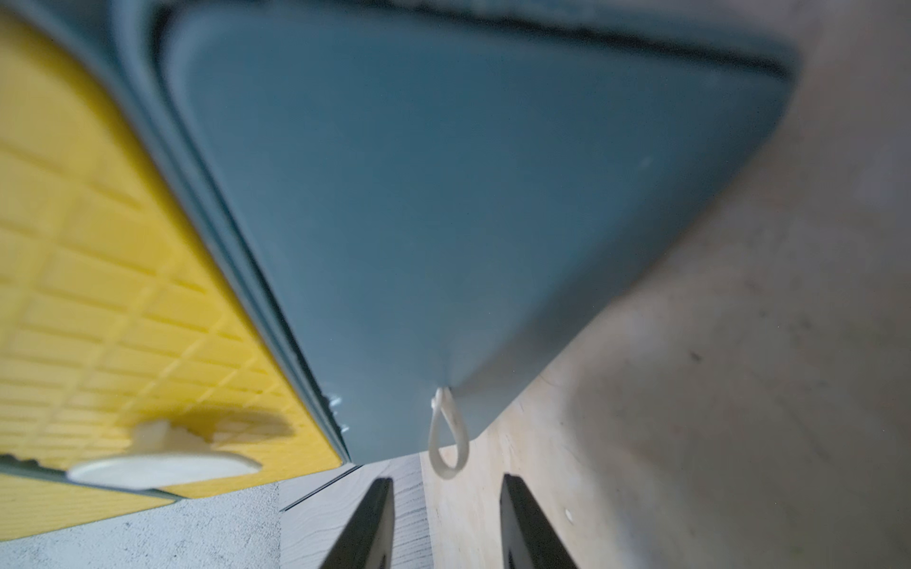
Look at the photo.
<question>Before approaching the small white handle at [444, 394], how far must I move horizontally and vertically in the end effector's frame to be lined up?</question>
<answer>It's 0.002 m left and 0.021 m up.</answer>
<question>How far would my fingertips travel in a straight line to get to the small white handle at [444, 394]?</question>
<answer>Looks like 0.024 m.</answer>
